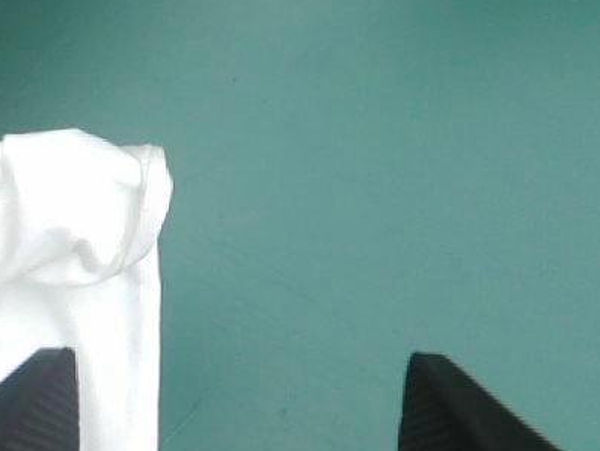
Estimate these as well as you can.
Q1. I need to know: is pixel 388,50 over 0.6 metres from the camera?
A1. No

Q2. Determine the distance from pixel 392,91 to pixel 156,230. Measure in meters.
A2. 0.13 metres

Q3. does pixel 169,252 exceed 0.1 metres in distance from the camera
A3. Yes

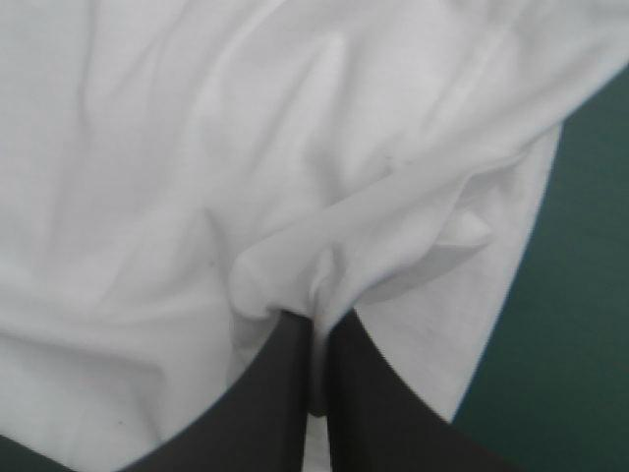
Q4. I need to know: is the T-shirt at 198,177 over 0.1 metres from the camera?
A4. Yes

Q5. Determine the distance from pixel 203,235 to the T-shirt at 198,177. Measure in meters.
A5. 0.02 metres

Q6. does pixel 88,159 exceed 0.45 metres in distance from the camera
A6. No

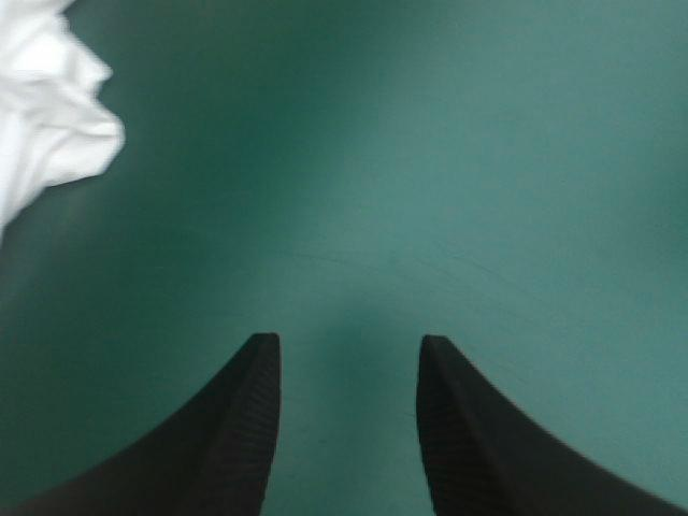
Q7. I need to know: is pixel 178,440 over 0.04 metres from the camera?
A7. Yes

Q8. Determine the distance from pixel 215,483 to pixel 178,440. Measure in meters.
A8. 0.01 metres

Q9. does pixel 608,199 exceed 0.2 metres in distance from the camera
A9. Yes

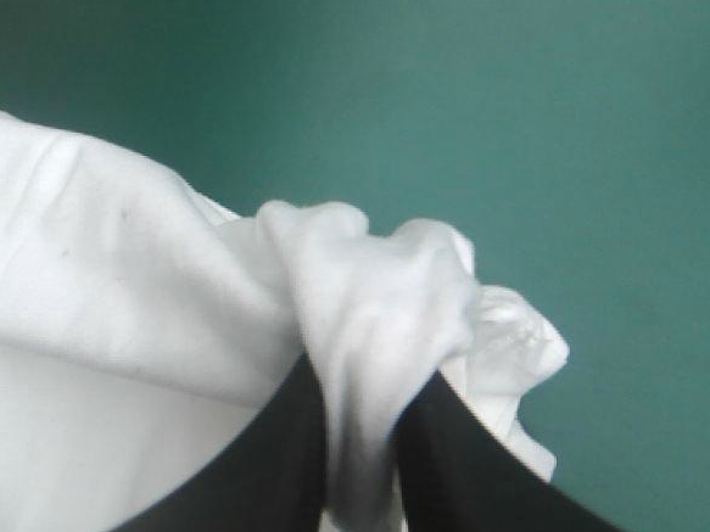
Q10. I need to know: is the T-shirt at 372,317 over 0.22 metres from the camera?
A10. No

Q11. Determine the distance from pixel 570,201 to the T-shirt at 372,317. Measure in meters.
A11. 0.12 metres

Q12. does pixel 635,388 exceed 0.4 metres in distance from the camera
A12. No

